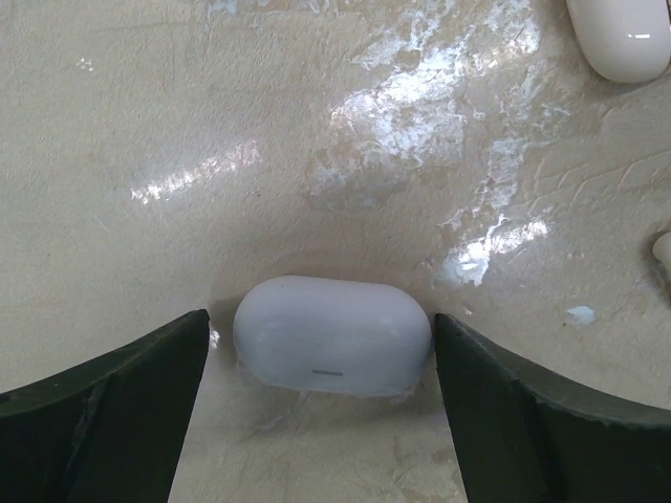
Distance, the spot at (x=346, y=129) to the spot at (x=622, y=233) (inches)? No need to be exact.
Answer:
Around 4 inches.
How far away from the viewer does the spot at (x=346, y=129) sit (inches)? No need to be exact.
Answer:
Around 6 inches.
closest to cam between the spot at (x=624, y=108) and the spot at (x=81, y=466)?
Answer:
The spot at (x=81, y=466) is nearer.
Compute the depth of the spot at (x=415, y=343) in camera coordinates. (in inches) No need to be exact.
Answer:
Depth: 5 inches.
